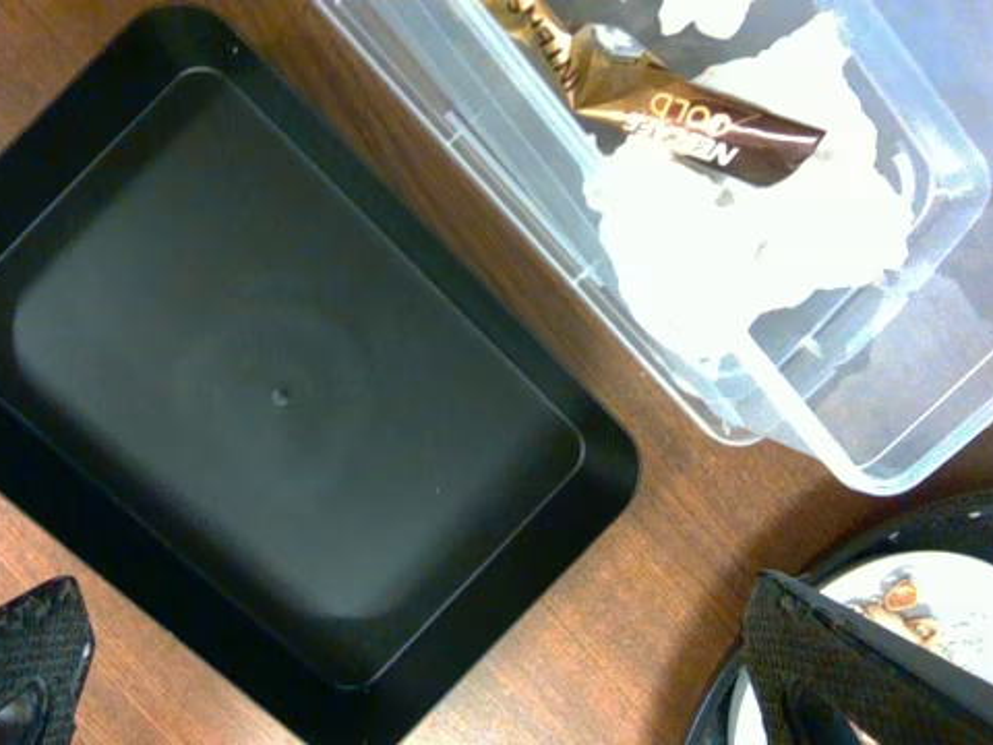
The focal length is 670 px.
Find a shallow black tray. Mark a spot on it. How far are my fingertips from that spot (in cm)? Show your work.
Where the fingertips would meet: at (415, 612), depth ≈ 9.5 cm
Shallow black tray: at (178, 330), depth ≈ 29.1 cm
Ahead = object depth - fingertip depth = 29.1 - 9.5 = 19.6 cm
Right of the fingertips ≈ -10.5 cm
Down from the fingertips ≈ -5.3 cm
Total distance = √(ahead² + right² + down²) = √(19.6² + (-10.5)² + (-5.3)²) = 22.9 cm
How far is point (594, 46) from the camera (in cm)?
27.2
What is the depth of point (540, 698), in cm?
33.3
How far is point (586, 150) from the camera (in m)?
0.208
